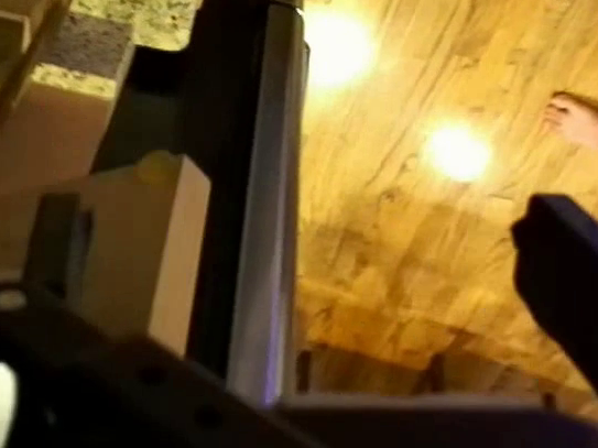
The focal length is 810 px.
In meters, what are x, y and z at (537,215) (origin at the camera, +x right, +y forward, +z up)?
(0.045, 0.165, 0.002)

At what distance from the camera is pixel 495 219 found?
205.8 cm

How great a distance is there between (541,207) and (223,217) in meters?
0.50

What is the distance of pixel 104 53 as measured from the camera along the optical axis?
708 mm

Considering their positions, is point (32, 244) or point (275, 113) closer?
point (32, 244)

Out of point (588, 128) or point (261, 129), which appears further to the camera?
point (588, 128)

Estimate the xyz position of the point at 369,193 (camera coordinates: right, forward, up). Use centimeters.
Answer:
(16.4, 201.8, 7.7)

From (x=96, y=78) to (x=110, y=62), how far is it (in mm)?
29

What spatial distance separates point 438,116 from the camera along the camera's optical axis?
1.86 meters

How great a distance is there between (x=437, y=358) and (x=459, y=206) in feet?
1.75

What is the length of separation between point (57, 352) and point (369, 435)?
0.04 m

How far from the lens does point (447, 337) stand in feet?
7.66

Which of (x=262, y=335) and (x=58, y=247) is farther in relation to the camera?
(x=262, y=335)

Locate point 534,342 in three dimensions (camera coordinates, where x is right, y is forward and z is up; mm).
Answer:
(608, 2320, -309)

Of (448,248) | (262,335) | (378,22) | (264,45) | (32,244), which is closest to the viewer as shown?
(32,244)

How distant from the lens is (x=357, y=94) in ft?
6.00

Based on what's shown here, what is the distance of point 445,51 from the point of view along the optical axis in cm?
175.6

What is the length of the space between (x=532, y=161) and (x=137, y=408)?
1938 millimetres

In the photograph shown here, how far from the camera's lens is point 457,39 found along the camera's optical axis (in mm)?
1740

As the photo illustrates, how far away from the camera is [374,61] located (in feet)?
5.82

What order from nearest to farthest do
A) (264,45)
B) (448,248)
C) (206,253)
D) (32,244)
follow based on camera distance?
(32,244), (206,253), (264,45), (448,248)

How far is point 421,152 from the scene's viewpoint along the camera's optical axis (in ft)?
6.33

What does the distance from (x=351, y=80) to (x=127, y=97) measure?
111.4cm
